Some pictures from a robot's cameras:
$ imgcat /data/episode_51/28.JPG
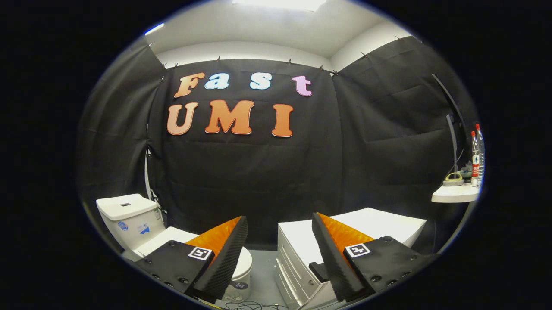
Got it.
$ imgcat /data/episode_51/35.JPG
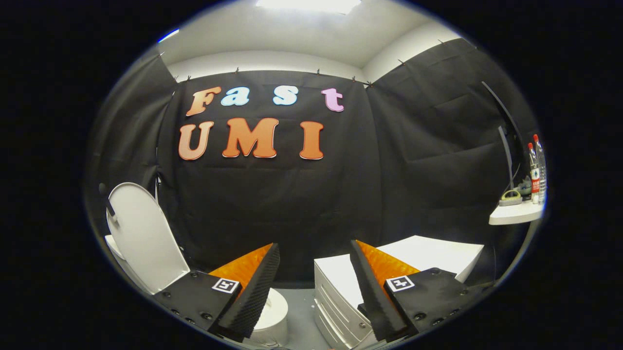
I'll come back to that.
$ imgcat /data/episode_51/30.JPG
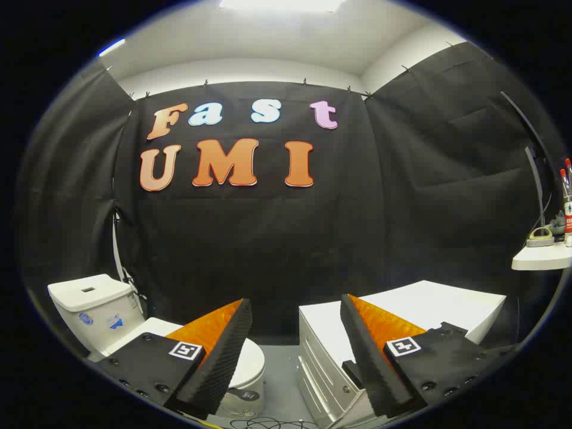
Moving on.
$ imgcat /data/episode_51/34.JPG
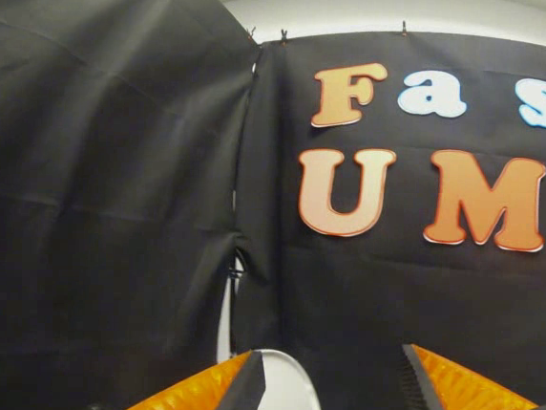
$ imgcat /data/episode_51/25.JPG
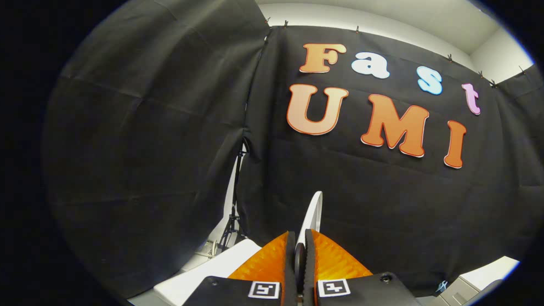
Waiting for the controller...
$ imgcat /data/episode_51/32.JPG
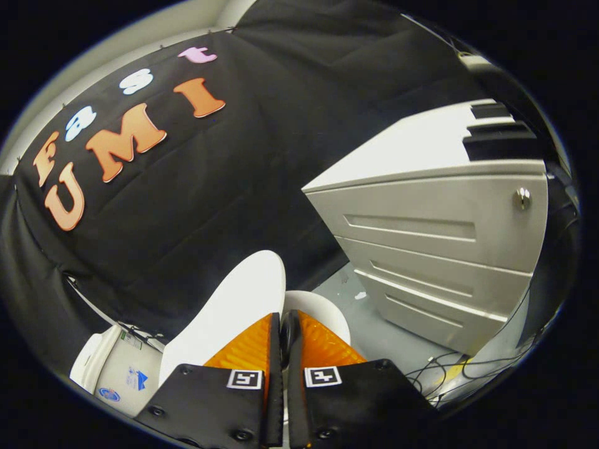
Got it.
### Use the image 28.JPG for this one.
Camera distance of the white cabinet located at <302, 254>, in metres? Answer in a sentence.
The camera is 0.323 m from the white cabinet located at <302, 254>.

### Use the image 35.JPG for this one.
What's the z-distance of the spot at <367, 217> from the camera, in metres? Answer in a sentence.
That's 1.234 m.

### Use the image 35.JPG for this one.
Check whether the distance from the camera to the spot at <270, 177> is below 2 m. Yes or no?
Yes

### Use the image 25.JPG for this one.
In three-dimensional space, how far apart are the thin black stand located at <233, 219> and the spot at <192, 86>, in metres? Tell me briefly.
Roughly 1.243 m.

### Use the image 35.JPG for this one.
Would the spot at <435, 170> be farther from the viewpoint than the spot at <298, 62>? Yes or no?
No

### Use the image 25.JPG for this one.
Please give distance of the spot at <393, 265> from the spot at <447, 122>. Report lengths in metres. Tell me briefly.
About 1.134 m apart.

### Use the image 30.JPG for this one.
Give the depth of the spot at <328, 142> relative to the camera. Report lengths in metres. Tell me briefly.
1.196 m.

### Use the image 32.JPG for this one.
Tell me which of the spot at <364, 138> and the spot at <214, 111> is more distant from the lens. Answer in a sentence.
The spot at <364, 138> sits farther back.

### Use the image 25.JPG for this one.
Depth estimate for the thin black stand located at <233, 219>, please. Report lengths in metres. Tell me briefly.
Maybe 1.439 m.

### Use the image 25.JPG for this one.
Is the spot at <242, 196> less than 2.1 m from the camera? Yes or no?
Yes

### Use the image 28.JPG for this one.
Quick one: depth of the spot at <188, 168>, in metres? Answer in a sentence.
Its depth is about 1.059 m.

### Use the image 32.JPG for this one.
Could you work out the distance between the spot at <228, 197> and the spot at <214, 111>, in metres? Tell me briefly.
Roughly 0.563 m.

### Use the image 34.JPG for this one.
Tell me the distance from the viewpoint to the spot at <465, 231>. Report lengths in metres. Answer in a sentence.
The camera is 0.805 m from the spot at <465, 231>.

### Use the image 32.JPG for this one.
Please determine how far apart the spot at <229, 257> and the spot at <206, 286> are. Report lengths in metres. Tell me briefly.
Just about 0.249 m.

